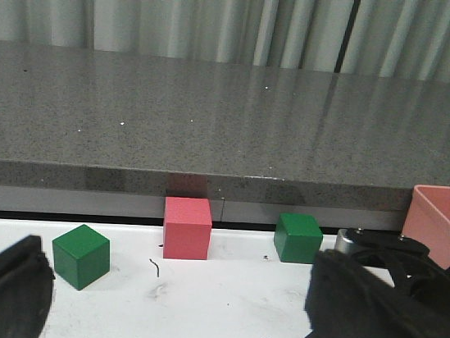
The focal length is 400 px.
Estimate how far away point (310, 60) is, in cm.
113.4
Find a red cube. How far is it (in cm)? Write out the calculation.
Pixel: (186, 215)
Edges: (185, 258), (189, 197)
Apparent size = √((189 − 185)² + (258 − 197)²) = 61 px
Real size ≈ 8.1 cm
Depth = focal length × real size / apparent size = 400 × 8.1 / 61 = 53.1 cm
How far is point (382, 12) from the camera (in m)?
1.073
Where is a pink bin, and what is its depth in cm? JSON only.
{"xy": [427, 225], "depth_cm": 53.0}
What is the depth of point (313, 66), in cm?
113.4
